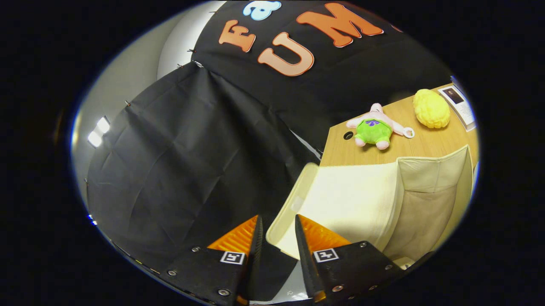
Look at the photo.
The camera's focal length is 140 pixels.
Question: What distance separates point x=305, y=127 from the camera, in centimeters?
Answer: Roughly 100.0 centimeters

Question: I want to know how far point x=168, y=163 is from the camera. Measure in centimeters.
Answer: Roughly 54.3 centimeters

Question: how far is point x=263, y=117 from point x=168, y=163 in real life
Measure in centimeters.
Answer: Roughly 66.4 centimeters

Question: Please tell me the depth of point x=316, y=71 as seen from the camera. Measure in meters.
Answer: Roughly 0.583 meters

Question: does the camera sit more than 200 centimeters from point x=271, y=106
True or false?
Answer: False

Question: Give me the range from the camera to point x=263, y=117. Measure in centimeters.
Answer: Roughly 89.9 centimeters

